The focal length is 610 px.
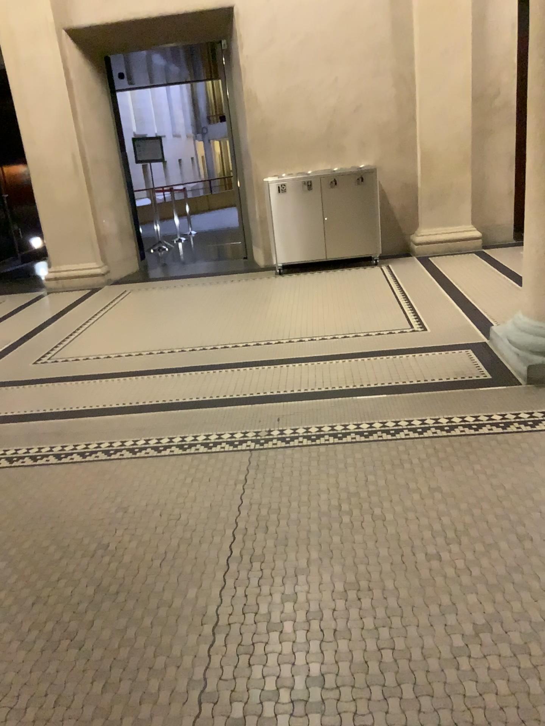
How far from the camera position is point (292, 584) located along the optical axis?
195 cm

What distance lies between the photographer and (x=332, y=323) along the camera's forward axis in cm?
468

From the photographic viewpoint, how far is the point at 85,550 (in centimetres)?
223

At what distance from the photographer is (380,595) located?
186cm

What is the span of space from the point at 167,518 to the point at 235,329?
8.34 ft

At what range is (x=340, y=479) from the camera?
253 centimetres

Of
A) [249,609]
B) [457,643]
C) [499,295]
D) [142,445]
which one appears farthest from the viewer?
[499,295]

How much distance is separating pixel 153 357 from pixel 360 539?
8.26 feet

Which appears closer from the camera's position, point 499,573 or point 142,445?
point 499,573

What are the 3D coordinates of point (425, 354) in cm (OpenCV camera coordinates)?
(97, 0, 380)

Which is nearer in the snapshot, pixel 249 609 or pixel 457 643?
pixel 457 643

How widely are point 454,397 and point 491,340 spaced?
768 millimetres

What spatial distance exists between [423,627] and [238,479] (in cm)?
109

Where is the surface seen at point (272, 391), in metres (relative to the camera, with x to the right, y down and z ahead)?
(0.01, 0.21, 3.51)

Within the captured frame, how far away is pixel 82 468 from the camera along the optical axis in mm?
2875

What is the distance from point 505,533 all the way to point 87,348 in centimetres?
343

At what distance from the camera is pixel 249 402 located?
3.40 metres

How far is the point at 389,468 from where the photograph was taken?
8.43 ft

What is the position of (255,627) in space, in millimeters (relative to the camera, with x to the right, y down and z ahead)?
(-47, 806, 1796)

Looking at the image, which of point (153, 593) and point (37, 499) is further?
point (37, 499)

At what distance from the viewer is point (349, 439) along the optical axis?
2.86 m

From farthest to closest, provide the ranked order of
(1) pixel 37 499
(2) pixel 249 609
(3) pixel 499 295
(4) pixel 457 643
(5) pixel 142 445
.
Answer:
(3) pixel 499 295 → (5) pixel 142 445 → (1) pixel 37 499 → (2) pixel 249 609 → (4) pixel 457 643

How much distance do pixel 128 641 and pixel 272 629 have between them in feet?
1.42
